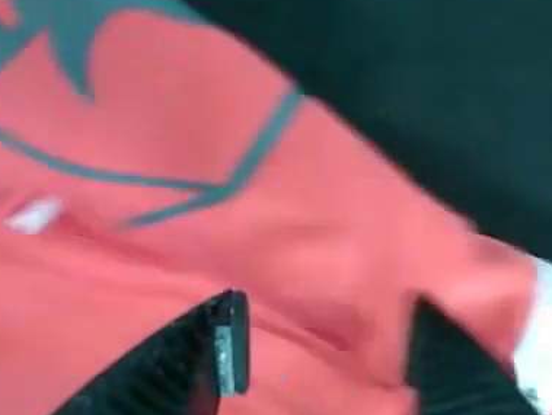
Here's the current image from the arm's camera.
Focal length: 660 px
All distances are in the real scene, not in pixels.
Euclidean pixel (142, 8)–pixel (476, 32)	7.7 centimetres.
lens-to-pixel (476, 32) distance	15.3 centimetres.
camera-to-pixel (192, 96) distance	15.7 centimetres.
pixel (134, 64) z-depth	15.6 centimetres.
